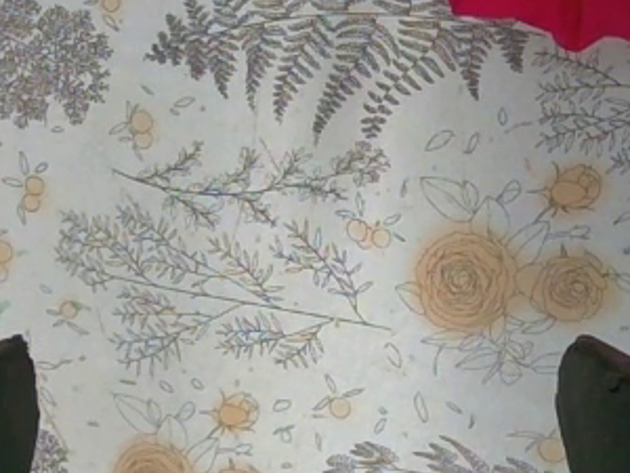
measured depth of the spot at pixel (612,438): 123 mm.
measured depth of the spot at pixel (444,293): 373 mm.
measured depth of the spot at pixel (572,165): 354 mm.
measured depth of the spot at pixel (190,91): 388 mm.
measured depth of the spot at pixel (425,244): 372 mm.
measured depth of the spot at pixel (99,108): 399 mm.
